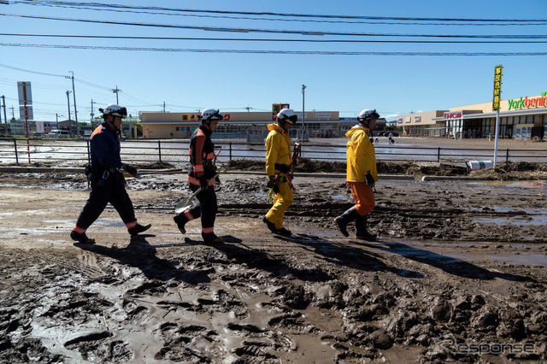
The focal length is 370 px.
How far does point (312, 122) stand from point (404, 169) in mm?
55640

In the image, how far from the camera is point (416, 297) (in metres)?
3.41

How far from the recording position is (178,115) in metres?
67.2

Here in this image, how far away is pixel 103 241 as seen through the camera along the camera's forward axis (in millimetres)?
5172

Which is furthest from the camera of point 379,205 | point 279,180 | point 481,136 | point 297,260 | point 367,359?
point 481,136

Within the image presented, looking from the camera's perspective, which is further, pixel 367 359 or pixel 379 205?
pixel 379 205

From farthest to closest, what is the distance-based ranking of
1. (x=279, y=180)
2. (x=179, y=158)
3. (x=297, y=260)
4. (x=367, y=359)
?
(x=179, y=158) → (x=279, y=180) → (x=297, y=260) → (x=367, y=359)

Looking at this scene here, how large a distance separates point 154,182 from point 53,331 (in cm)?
856

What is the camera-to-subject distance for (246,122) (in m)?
65.1

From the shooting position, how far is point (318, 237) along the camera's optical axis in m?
5.60

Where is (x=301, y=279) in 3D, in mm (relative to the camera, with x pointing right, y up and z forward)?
(290, -1023, 3828)

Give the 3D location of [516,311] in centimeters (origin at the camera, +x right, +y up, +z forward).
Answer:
(209, -111, 314)

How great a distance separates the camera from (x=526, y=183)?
1164 centimetres

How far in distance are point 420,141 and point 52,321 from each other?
47.6 m

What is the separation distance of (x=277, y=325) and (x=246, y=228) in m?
3.12

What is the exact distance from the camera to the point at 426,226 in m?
6.09

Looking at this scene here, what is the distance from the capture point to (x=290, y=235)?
5.55 m

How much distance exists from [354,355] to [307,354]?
336 millimetres

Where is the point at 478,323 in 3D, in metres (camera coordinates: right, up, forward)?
(1.67, -1.15, 2.99)

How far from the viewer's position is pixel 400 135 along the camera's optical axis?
79.4 meters

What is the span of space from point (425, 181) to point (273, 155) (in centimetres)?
866

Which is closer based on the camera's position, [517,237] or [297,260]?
[297,260]

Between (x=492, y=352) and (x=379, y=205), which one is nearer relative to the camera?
(x=492, y=352)
